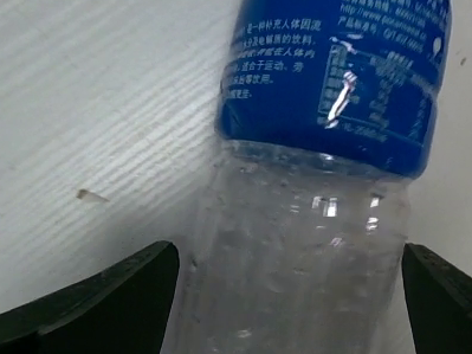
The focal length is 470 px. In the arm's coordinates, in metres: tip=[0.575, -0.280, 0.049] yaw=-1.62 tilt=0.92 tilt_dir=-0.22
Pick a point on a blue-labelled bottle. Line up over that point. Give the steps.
Blue-labelled bottle: at (331, 56)
Going straight down, the gripper lands at: (278, 249)
Offset right in the picture ≈ 0.002 m
Offset up in the picture ≈ 0.051 m
Picture right, in the arm's axes = (cos(yaw), sin(yaw)) = (cos(-1.62), sin(-1.62)) = (-0.049, -0.999)
Picture up, in the arm's axes = (-sin(yaw), cos(yaw)) = (0.999, -0.049)
Move = offset right × picture right + offset up × picture up = 0.002 × (-0.049, -0.999) + 0.051 × (0.999, -0.049) = (0.051, -0.004) m
New position = tip + move = (0.575, -0.280) + (0.051, -0.004) = (0.626, -0.284) m
Length of the move = √(0.051² + (-0.004)²) = 0.051 m
Lined up already (within 0.02 m)? 0.051 ≥ 0.02, so no
